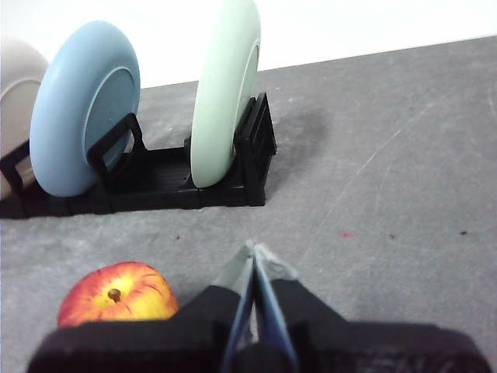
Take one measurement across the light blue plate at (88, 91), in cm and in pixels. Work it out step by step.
Real span ≈ 18.1 cm
Edges: (38, 182), (123, 36)
Span in pixels = √((123 - 38)² + (182 - 36)²) = 169 px
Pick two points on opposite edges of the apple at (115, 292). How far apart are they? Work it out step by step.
Real span ≈ 6.3 cm
Edges: (66, 296), (170, 288)
Span in pixels = √((170 - 66)² + (296 - 288)²) = 104 px
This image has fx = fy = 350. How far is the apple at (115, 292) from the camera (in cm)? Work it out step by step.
Distance = focal length · real span / span in pixels = 350 · 6.3 / 104 = 21.2 cm
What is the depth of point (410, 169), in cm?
36.5
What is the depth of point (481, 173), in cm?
33.5
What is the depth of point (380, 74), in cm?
60.9
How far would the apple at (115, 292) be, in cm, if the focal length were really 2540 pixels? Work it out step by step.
Distance = focal length · real span / span in pixels = 2540 · 6.3 / 104 = 153.9 cm
